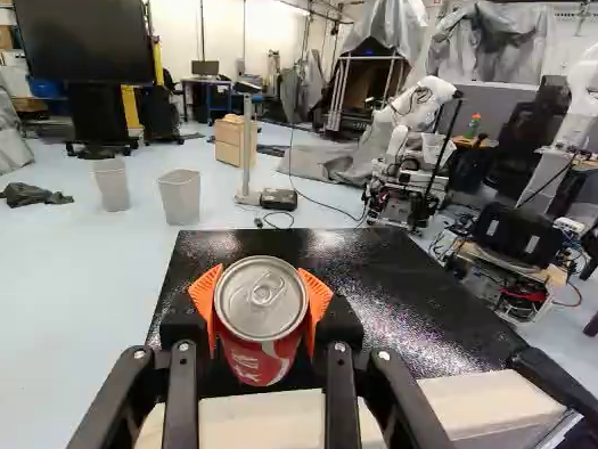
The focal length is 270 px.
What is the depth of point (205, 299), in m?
0.158
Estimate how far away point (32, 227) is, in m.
2.074
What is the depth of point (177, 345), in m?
0.124
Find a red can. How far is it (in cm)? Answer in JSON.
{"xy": [261, 299], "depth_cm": 17.6}
